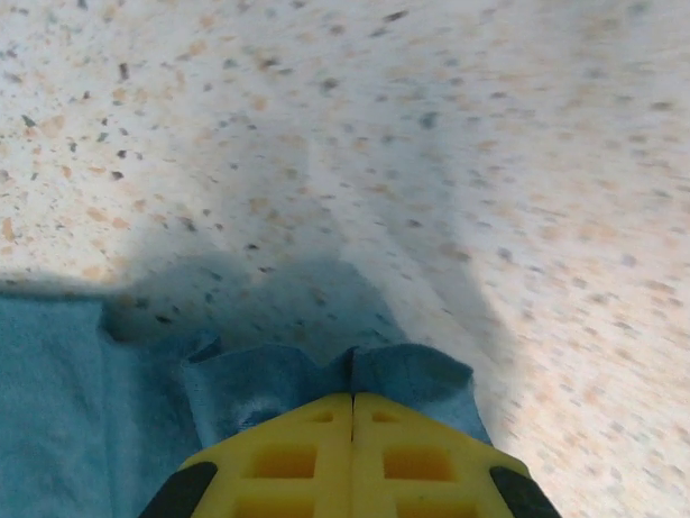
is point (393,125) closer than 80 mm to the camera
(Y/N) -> N
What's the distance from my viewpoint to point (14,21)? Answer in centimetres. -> It's 9.1 cm away.
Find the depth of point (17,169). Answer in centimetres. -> Looks like 9.6 cm.
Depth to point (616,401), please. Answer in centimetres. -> It's about 14.7 cm away.
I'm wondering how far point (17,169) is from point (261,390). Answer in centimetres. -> Around 7.3 cm.
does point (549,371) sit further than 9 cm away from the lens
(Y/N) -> Y
